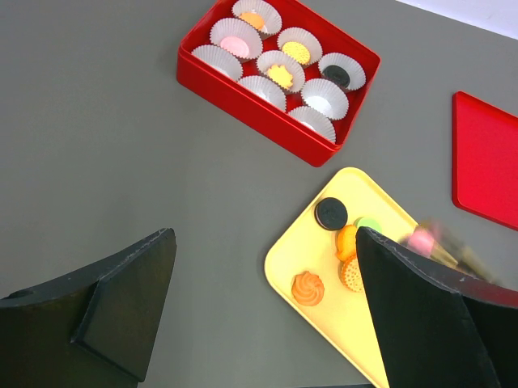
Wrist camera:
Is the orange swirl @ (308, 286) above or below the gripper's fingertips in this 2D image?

In the 2D image, the orange swirl @ (308, 286) is below the gripper's fingertips.

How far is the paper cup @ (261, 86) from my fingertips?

approx 348 millimetres

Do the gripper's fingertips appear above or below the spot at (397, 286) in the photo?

In the photo, the gripper's fingertips are above the spot at (397, 286).

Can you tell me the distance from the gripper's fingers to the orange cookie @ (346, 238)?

The gap is 288 millimetres.

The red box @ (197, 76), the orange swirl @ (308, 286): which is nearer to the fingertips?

That's the orange swirl.

